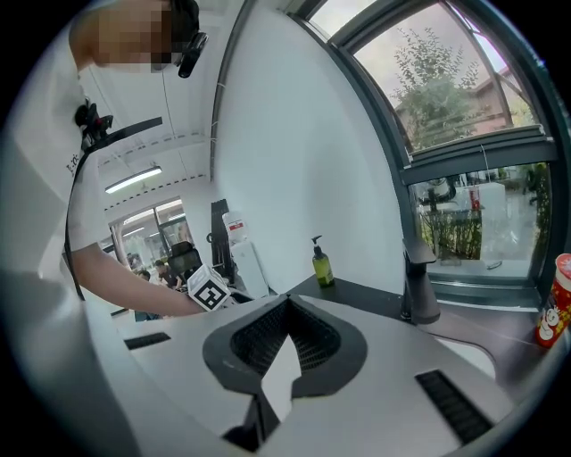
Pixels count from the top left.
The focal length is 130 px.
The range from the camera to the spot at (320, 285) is 47.6 cm.
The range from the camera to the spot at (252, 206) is 125.6 cm.
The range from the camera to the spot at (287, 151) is 61.0 cm.
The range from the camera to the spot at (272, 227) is 103.6 cm.
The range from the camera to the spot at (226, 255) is 220.7 cm.
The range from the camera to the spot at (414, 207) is 52.7 cm.
